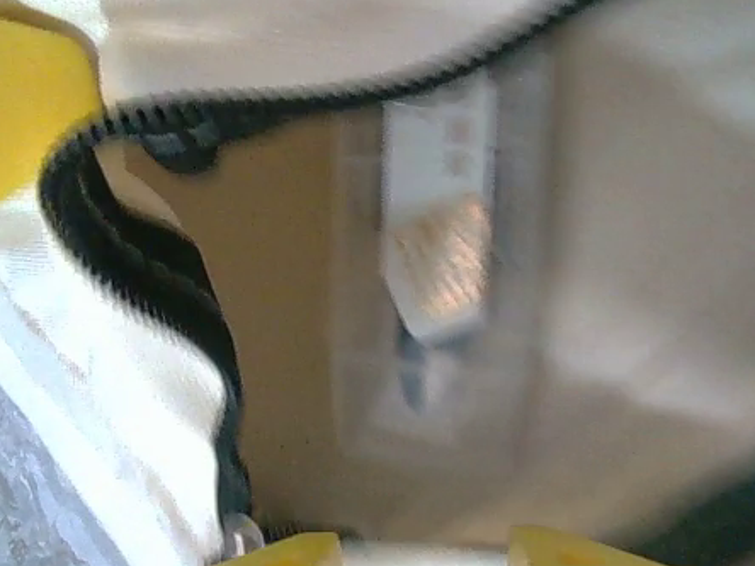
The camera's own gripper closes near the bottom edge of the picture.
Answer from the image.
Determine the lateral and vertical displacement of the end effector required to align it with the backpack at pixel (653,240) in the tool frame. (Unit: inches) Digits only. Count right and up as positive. (+1.8, +1.1)
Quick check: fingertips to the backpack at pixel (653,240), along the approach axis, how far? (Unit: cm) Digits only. 5.3
